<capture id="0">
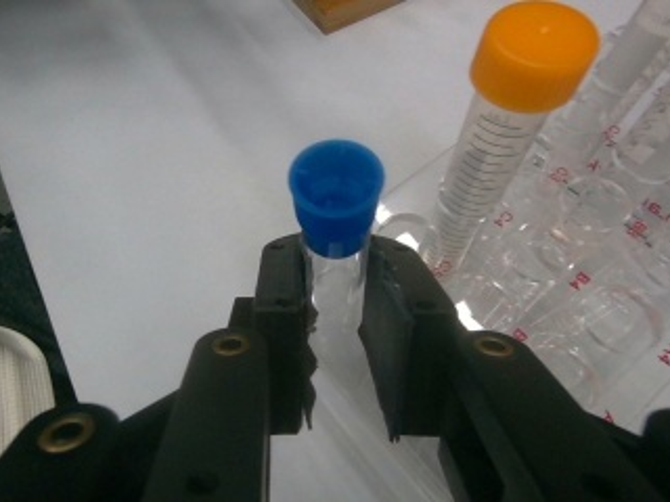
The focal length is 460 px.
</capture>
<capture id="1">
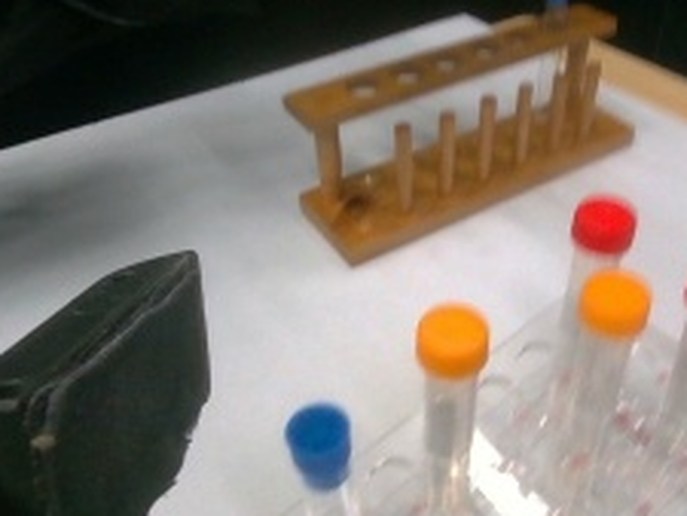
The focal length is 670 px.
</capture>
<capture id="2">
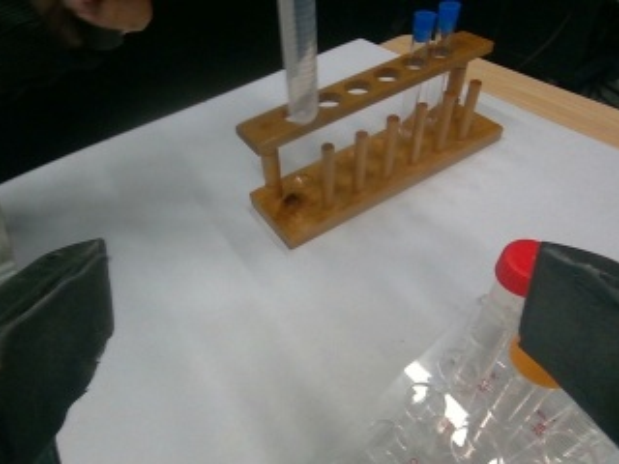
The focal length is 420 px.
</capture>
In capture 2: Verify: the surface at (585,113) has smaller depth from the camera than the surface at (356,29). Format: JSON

{"result": true}

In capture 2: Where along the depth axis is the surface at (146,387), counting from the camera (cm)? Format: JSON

{"result_cm": 26.3}

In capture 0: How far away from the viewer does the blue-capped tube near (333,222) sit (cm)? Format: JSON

{"result_cm": 6.6}

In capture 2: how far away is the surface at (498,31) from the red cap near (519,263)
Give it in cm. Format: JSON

{"result_cm": 153.3}

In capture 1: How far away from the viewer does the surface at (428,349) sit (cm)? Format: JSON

{"result_cm": 18.6}

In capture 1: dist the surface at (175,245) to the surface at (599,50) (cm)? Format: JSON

{"result_cm": 46.7}

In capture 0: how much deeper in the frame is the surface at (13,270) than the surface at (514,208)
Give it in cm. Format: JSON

{"result_cm": 13.5}

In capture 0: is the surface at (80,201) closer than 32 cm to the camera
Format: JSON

{"result": true}

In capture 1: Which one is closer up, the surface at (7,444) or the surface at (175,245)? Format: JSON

{"result": "surface at (7,444)"}

